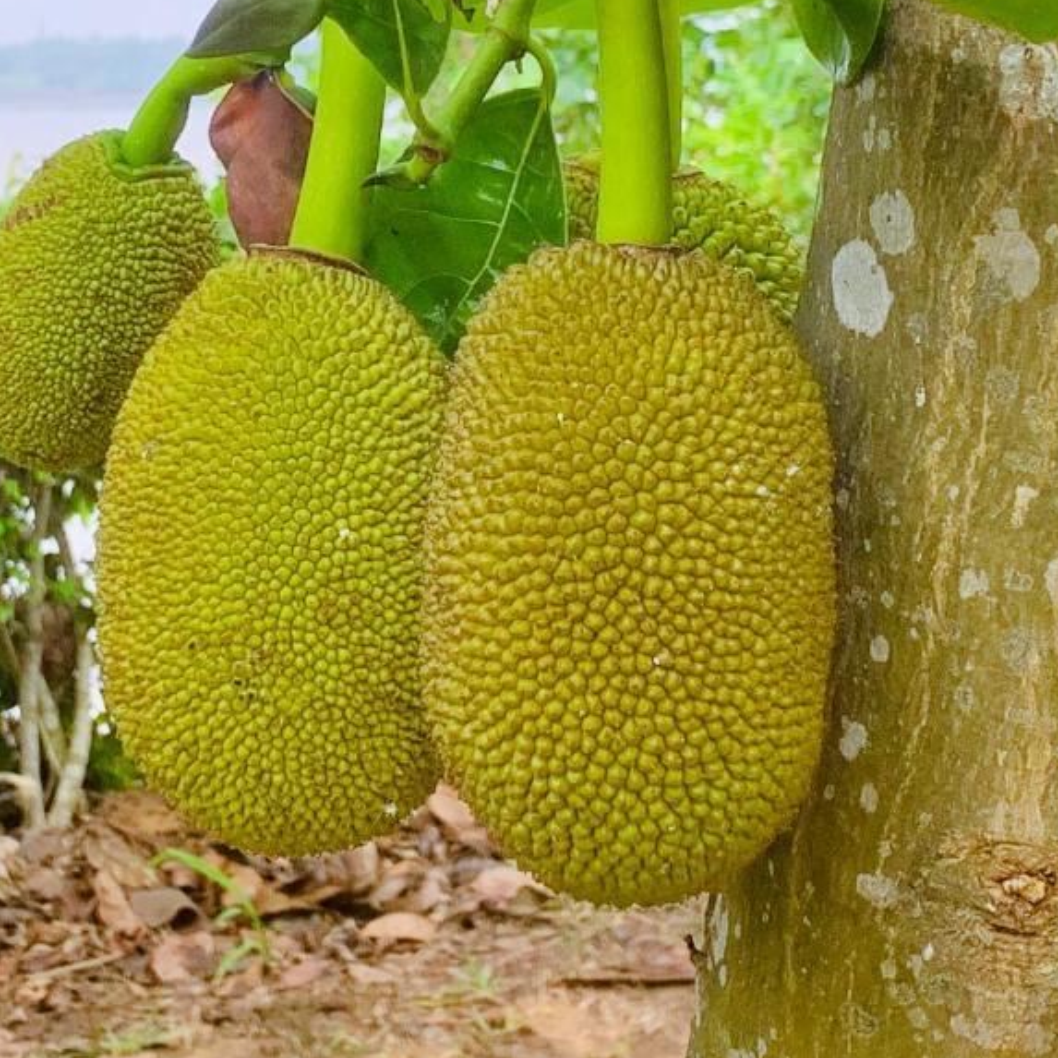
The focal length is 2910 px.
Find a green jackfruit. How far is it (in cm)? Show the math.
Pixel: (628, 575)
Endpoints: (628, 248), (634, 901)
Size in pixels = sqrt((634 - 628)^2 + (901 - 248)^2) = 653 px
True size ≈ 26.3 cm
Depth = focal length * true size / size in pixels = 2910 * 26.3 / 653 = 117.2 cm
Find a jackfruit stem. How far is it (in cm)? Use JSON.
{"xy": [628, 67], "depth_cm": 125.2}
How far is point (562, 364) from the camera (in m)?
1.20
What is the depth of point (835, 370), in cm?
123.4
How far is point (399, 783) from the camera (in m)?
1.29
